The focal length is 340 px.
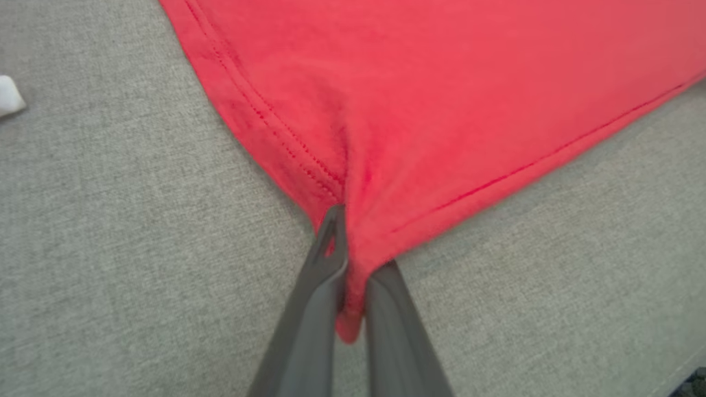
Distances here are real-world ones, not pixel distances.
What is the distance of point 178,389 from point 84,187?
7.8cm

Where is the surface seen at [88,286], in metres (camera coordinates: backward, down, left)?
(-0.104, 0.029, 0.086)

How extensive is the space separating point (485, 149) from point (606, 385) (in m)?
0.107

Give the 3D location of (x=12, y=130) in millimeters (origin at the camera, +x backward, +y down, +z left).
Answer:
(-119, -26, 131)

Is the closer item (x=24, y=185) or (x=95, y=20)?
(x=24, y=185)

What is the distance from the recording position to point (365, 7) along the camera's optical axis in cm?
17.4

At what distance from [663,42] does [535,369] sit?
8.92 inches

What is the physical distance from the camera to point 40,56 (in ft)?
0.443

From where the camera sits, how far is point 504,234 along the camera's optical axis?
14.3cm

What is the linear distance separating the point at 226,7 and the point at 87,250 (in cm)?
12.8

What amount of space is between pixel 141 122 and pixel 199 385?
100 mm

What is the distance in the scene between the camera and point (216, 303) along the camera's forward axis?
0.362 ft

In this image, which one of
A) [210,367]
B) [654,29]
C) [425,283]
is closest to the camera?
[210,367]

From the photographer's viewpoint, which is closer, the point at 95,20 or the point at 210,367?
the point at 210,367

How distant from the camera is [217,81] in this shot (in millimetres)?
142

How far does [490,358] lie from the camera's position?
0.411 ft

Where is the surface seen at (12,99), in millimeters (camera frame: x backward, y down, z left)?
(-116, -38, 129)

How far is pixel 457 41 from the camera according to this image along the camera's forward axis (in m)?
0.177

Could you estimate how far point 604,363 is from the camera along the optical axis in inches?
5.38

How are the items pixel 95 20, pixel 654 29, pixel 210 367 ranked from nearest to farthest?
1. pixel 210 367
2. pixel 95 20
3. pixel 654 29

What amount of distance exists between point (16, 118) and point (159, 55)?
61 millimetres

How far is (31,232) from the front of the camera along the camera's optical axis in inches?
4.17

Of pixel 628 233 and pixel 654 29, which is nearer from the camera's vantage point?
pixel 628 233
